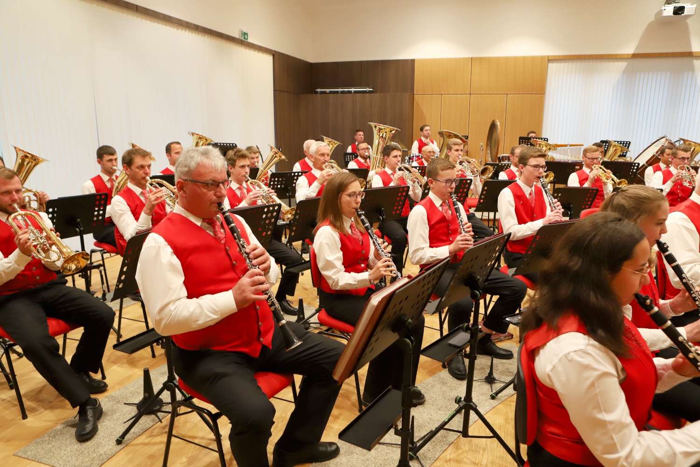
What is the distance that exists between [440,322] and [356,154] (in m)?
5.92

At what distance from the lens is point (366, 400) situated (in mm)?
3059

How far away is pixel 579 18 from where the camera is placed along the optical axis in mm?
10961

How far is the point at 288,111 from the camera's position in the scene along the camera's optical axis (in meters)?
12.2

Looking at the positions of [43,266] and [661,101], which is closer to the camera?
[43,266]

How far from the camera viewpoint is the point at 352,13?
12539mm

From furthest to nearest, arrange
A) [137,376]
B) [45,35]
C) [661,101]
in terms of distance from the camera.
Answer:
[661,101] → [45,35] → [137,376]

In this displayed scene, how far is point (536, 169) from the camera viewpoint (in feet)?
13.4

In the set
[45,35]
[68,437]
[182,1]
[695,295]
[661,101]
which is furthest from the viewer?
[661,101]

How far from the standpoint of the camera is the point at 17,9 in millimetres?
5664

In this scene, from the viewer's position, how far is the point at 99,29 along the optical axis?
6.73 m

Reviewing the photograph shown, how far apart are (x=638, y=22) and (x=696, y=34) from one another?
1244mm

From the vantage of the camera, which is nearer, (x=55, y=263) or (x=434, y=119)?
(x=55, y=263)

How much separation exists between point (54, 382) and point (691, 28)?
13.4 meters

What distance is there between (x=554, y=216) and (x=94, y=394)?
3670mm

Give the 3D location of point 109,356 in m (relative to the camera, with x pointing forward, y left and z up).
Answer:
(3.68, 1.90, -0.97)

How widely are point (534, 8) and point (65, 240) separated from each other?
36.4ft

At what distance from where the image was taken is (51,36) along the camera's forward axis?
609cm

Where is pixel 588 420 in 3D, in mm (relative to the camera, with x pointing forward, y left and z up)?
(1335, -685, -537)

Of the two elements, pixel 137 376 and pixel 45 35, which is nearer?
pixel 137 376

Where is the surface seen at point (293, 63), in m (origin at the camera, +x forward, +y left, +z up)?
(12.20, 1.47, 4.46)

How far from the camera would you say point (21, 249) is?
271cm

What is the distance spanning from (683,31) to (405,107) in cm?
642
